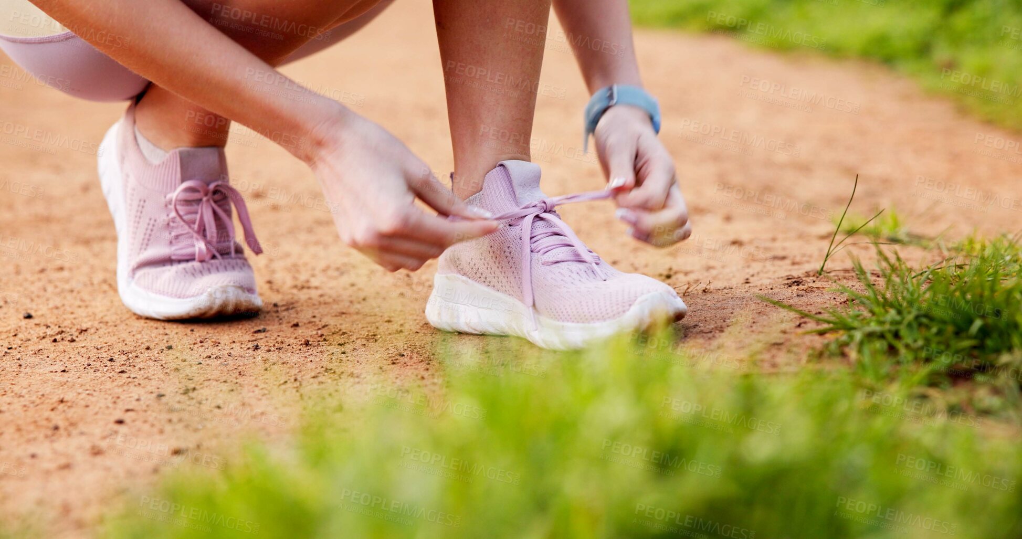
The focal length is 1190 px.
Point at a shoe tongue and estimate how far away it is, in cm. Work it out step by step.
Pixel: (516, 196)
Edge pixels: (493, 170), (567, 254)
Apparent span = √((567 - 493)² + (254 - 170)²) = 112 px
Real span ≈ 10.6 cm
Distance = focal length · real span / apparent span = 1190 · 10.6 / 112 = 112.6 cm
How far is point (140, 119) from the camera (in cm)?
124.6
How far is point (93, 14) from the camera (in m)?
0.94
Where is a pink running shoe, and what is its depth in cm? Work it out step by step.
Pixel: (539, 273)
Edge pixels: (451, 246), (677, 318)
Apparent span = √((677 - 451)² + (318 - 246)²) = 237 px
Real span ≈ 22.1 cm
Distance = focal length · real span / apparent span = 1190 · 22.1 / 237 = 111.0 cm
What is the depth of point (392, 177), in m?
0.91
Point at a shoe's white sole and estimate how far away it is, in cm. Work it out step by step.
Pixel: (518, 320)
Edge pixels: (426, 308), (682, 316)
Apparent span = √((682 - 426)² + (316 - 308)²) = 256 px
Real span ≈ 23.7 cm
Distance = focal length · real span / apparent span = 1190 · 23.7 / 256 = 110.2 cm
